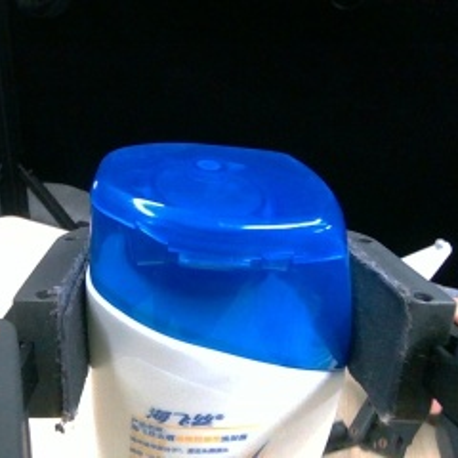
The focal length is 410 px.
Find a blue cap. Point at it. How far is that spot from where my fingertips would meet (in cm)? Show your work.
Where the fingertips would meet: at (213, 252), depth ≈ 11.2 cm
Blue cap: at (222, 262), depth ≈ 6.8 cm
Ahead = object depth − fingertip depth = 6.8 − 11.2 = -4.4 cm
Right of the fingertips ≈ -0.3 cm
Down from the fingertips ≈ -0.1 cm
Distance = √(ahead² + right² + down²) = √((-4.4)² + (-0.3)² + (-0.1)²) = 4.4 cm
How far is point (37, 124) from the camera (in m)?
1.437
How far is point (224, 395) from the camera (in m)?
0.073
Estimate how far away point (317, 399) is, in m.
0.082
